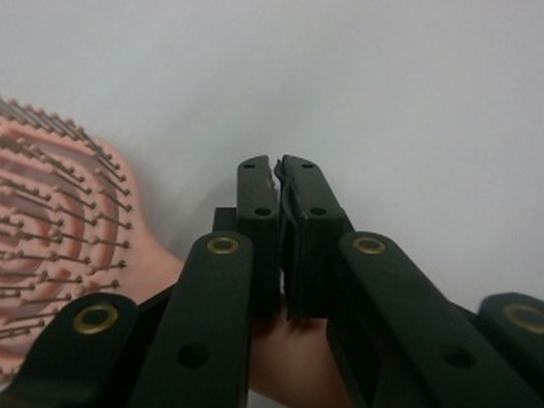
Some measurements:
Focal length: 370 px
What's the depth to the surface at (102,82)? approximately 0.138 m
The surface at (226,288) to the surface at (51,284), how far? approximately 0.064 m
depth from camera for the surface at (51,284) approximately 0.098 m
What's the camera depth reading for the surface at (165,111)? approximately 0.140 m
